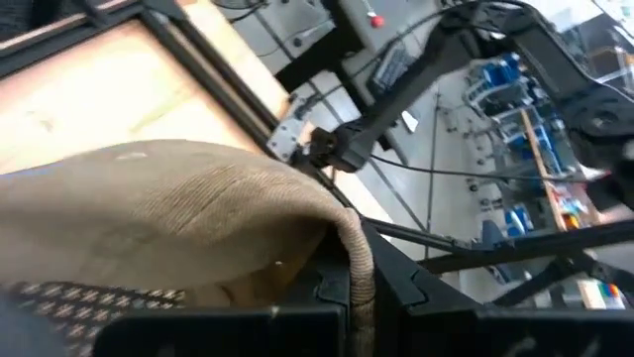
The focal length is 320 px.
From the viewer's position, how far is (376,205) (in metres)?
0.863

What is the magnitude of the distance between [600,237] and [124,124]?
0.763m

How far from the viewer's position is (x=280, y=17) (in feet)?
7.386

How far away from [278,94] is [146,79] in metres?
0.286

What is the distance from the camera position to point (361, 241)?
0.276 feet

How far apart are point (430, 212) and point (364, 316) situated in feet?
12.511

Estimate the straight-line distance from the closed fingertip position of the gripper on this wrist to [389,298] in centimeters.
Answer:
4.5

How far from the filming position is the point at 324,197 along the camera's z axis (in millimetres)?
94

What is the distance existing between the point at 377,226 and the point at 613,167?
0.419 metres

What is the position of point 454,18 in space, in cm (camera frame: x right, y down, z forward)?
(19.8, -24.0, 46.7)

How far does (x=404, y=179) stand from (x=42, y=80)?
325.3 cm

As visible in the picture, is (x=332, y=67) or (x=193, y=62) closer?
(x=193, y=62)

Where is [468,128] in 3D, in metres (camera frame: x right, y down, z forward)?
(2.616, -0.936, 5.628)

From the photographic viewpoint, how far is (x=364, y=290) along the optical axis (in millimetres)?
76

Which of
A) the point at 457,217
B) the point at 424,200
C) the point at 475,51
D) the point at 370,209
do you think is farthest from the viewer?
the point at 457,217

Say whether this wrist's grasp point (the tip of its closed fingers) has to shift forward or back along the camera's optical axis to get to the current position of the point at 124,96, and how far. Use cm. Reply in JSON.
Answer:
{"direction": "forward", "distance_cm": 32.3}

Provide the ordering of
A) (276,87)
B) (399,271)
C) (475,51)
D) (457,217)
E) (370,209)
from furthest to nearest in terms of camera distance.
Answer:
1. (457,217)
2. (370,209)
3. (276,87)
4. (475,51)
5. (399,271)

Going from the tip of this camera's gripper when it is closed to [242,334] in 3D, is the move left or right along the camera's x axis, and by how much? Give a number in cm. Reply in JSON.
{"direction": "left", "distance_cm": 1.9}

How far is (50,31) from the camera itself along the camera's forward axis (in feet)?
1.245

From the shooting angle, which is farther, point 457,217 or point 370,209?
point 457,217

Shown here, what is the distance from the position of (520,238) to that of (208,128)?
24.07 inches

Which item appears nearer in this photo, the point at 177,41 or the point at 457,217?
the point at 177,41

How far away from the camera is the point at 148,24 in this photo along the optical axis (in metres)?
0.487

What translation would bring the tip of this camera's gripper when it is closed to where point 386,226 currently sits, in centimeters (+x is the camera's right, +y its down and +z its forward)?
(13.3, 7.7, 57.5)

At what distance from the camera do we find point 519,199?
4769 mm

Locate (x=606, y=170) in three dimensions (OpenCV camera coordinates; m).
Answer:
(0.290, -0.012, 0.320)

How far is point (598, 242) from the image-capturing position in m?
0.541
